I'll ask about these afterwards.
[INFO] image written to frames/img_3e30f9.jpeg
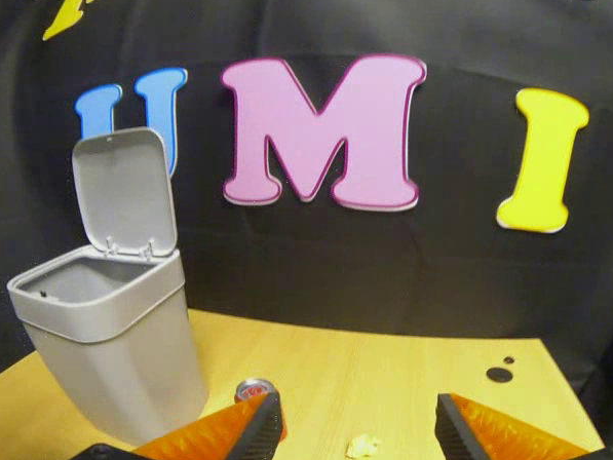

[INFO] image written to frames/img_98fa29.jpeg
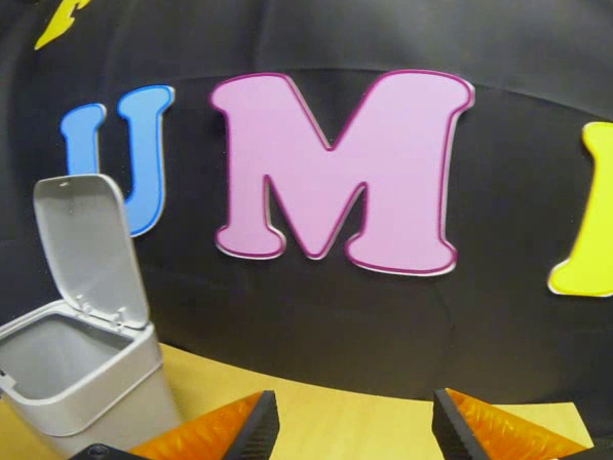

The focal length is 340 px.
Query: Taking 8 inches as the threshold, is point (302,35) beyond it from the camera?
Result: yes
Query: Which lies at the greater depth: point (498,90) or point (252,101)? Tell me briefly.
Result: Point (252,101) is the farther one.
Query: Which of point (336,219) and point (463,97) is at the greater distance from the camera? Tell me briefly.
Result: It's point (336,219).
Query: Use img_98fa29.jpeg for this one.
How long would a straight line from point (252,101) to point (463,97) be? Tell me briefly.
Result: I'd say 11.5 inches.
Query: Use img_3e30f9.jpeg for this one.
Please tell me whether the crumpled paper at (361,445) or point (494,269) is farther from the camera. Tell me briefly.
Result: Point (494,269) is deeper.
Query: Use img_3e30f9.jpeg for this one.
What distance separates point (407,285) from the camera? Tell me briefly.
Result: 25.5 inches.
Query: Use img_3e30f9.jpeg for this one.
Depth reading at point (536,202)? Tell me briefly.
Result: 20.2 inches from the camera.
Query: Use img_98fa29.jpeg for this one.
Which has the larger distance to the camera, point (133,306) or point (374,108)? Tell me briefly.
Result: I think point (374,108).
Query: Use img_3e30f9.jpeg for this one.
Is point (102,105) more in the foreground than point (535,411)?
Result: no
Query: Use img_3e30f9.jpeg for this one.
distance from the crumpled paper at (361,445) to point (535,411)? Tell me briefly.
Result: Approximately 13.2 inches.
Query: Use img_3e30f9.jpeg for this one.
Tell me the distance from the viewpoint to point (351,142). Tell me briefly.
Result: That's 22.0 inches.
